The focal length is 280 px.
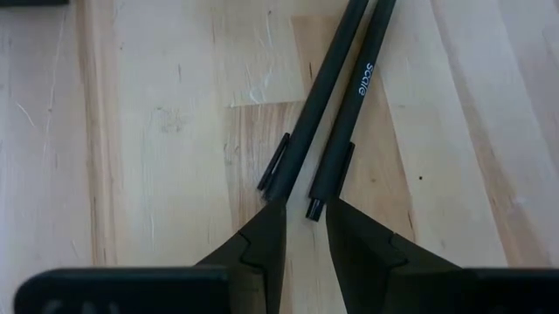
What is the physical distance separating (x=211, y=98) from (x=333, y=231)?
3.28 inches

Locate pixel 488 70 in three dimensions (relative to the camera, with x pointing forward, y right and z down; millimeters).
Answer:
(164, 121, -53)

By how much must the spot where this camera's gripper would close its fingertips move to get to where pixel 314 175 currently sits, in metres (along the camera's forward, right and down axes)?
(0.024, 0.005, -0.012)

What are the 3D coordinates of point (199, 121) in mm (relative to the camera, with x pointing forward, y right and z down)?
(131, -38, -18)

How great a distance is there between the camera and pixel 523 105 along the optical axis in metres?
0.16

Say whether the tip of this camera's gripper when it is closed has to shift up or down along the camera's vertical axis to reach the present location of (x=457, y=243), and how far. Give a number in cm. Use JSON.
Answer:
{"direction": "down", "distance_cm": 2.2}

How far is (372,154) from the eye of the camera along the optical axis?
0.462 ft

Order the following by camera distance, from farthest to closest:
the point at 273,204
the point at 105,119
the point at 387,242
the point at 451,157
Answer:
the point at 451,157
the point at 105,119
the point at 273,204
the point at 387,242

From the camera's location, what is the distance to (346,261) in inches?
3.29

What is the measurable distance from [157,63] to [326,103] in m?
0.08

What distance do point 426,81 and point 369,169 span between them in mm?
63

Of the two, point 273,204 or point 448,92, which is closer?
point 273,204

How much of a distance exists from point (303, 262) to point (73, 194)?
3.98 inches

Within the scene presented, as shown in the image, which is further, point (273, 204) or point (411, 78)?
point (411, 78)

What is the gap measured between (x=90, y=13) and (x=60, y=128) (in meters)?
0.06

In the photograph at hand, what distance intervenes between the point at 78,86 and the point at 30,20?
39 millimetres

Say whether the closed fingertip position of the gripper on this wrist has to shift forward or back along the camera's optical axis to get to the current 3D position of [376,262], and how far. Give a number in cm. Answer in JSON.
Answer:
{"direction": "back", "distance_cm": 4.6}

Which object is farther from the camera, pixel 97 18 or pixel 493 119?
pixel 493 119

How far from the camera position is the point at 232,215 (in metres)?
0.12

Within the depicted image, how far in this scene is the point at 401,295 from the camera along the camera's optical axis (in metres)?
0.05

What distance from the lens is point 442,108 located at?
0.15m

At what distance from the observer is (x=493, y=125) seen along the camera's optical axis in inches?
6.14

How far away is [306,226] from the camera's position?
12.8 centimetres

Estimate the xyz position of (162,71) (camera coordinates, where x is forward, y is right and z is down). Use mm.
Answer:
(133, -56, -42)

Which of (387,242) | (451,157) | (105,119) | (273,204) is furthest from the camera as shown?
(451,157)

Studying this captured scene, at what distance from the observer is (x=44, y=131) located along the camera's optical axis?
0.392ft

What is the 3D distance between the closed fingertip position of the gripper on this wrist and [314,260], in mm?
31
